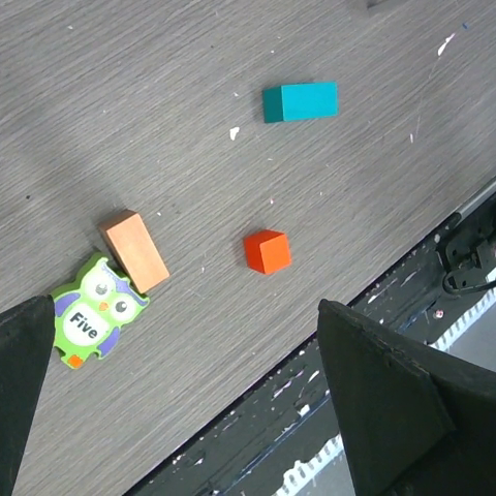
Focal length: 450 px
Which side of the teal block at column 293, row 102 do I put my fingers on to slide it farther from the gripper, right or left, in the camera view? left
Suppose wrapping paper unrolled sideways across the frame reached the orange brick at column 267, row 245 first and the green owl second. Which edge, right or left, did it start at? right
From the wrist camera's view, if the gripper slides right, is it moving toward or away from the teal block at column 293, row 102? toward
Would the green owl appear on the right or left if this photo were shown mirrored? right
